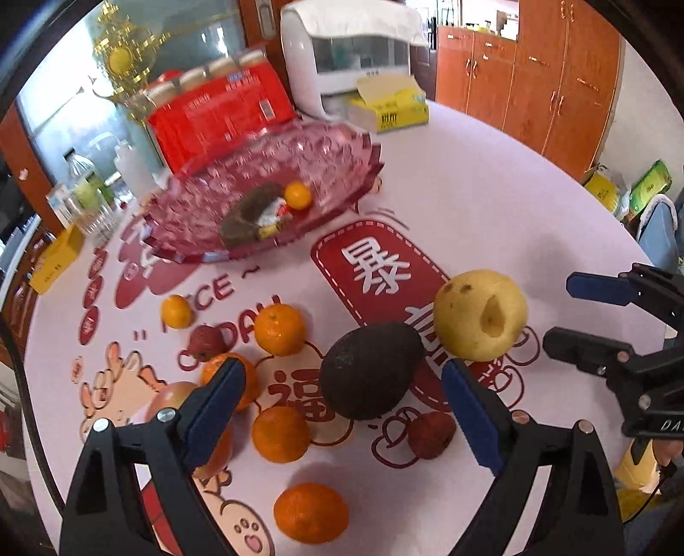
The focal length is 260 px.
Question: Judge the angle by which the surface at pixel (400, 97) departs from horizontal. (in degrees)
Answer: 28°

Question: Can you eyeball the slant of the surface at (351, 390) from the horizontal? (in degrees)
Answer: 28°

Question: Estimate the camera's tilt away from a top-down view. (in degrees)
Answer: 37°

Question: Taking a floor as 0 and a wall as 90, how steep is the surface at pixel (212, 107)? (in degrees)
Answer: 72°

